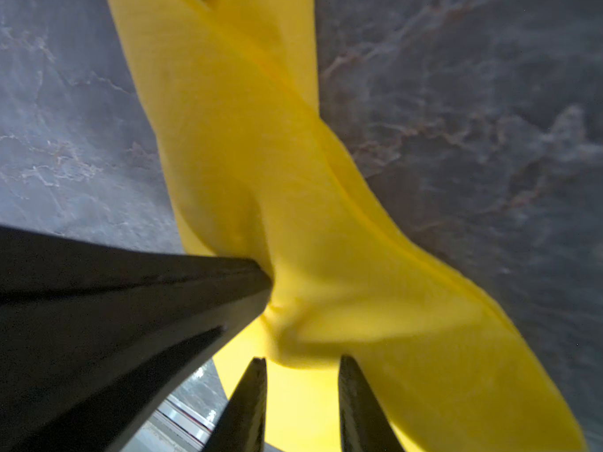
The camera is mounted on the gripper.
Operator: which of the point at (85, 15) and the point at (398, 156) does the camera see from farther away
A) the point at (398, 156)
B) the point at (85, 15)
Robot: B) the point at (85, 15)
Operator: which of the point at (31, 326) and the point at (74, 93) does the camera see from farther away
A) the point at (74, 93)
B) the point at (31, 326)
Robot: A) the point at (74, 93)
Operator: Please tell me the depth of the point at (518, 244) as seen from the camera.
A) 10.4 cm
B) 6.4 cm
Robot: B) 6.4 cm
